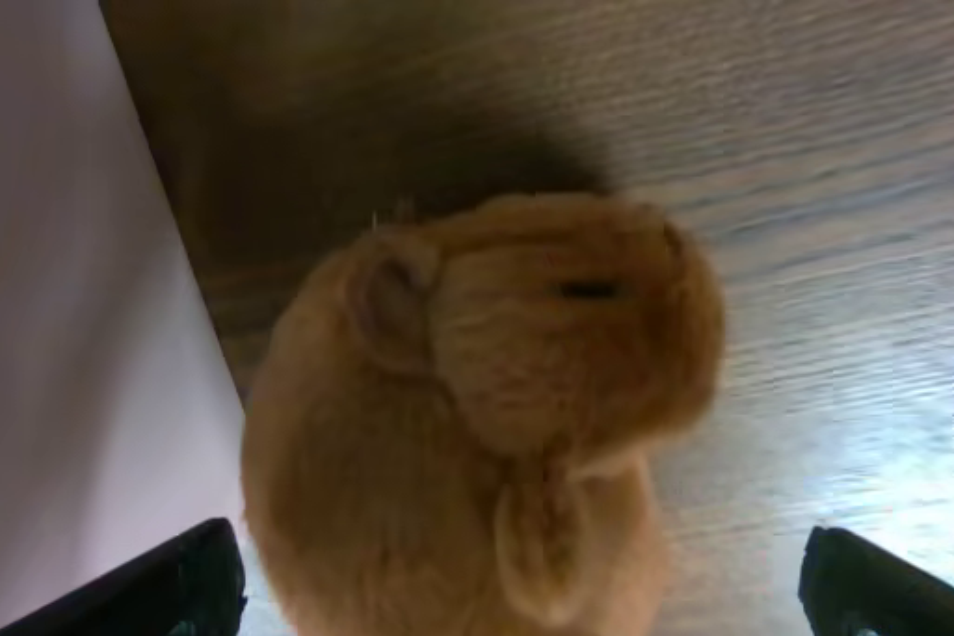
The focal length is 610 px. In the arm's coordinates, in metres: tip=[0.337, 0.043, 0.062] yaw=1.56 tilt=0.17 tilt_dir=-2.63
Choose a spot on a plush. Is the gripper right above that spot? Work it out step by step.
Plush: pixel (480, 428)
Going straight down, the gripper lands at: (529, 548)
Gap right in the image: about -0.009 m
Gap up in the image: about 0.018 m
Image right, in the arm's axes = (cos(yaw), sin(yaw)) = (cos(1.56), sin(1.56)) = (0.011, 1.000)
Image up, in the arm's axes = (-sin(yaw), cos(yaw)) = (-1.000, 0.011)
Move = gap right * image right + gap up * image up = -0.009 * (0.011, 1.000) + 0.018 * (-1.000, 0.011) = (-0.018, -0.009) m
Goal = tip + move = (0.337, 0.043) + (-0.018, -0.009) = (0.319, 0.034) m
Length of the move = sqrt((-0.018)^2 + (-0.009)^2) = 0.02012 m
Lined up (within 0.02 m)? 0.02012 >= 0.02, so no
